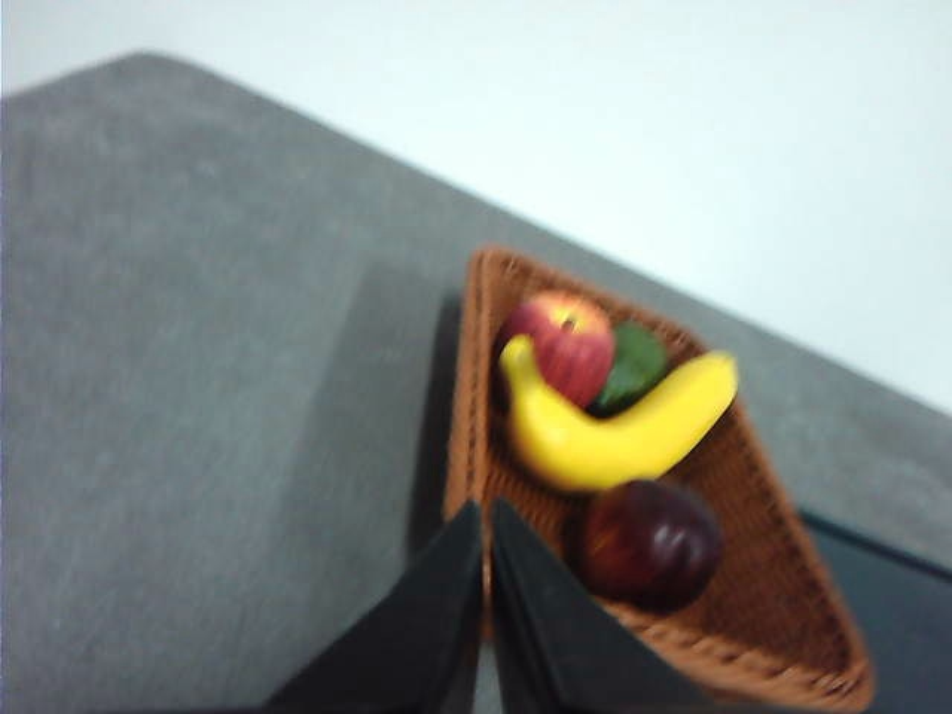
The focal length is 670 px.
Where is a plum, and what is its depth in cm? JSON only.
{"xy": [650, 542], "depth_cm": 29.9}
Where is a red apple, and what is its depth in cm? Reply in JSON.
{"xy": [563, 339], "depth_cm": 37.1}
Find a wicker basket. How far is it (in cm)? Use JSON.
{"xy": [774, 625], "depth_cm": 32.1}
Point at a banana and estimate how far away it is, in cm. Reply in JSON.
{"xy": [625, 430], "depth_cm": 36.6}
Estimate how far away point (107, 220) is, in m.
0.402
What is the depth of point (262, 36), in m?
0.657
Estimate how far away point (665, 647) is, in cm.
24.5
